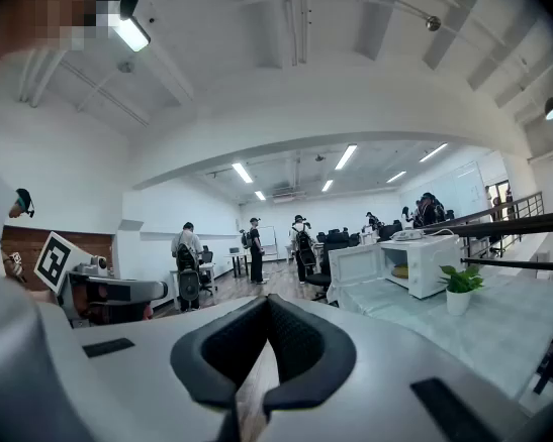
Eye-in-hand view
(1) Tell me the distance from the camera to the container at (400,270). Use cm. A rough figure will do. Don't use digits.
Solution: Seventy-eight centimetres
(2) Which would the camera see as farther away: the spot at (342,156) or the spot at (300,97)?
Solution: The spot at (342,156)
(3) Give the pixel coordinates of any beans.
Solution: Not found
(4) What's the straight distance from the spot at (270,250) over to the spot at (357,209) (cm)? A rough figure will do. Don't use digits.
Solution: Three hundred seventy centimetres
